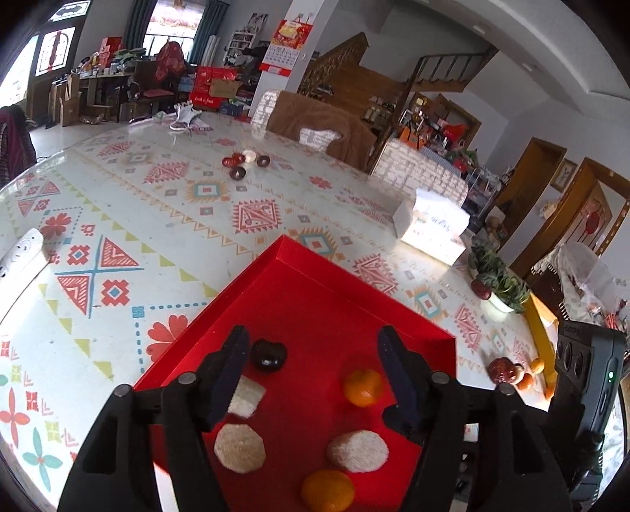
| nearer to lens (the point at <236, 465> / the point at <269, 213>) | the point at <236, 465> |
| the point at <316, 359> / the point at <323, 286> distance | 8.9 centimeters |
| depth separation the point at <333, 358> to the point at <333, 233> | 15.4 centimeters |
